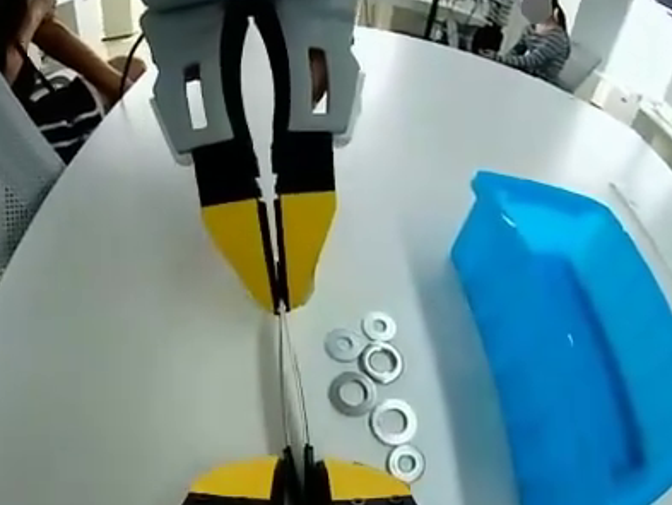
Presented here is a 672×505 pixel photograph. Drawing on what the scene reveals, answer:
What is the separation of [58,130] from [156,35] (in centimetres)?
70.2

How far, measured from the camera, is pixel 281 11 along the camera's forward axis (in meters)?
0.111

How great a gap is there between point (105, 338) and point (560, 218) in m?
0.256

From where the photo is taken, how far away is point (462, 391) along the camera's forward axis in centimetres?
14.5

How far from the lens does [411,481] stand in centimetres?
11.5

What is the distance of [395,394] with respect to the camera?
140 mm

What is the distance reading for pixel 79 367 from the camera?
119 mm

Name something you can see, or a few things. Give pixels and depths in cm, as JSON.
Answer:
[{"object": "tweezers", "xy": [288, 382], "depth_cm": 13.5}]

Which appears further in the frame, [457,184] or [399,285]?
[457,184]

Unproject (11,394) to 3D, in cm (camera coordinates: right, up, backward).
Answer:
(-14.1, -5.7, -10.0)

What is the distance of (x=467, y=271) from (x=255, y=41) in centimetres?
44.7

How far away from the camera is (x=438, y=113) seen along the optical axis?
1.139ft

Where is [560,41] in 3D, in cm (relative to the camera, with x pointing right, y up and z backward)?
(128.2, 122.7, -150.0)

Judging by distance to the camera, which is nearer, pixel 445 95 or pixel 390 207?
pixel 390 207

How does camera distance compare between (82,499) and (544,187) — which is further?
(544,187)

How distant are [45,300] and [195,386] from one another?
0.094 meters

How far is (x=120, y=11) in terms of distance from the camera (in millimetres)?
2646

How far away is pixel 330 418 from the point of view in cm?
12.8
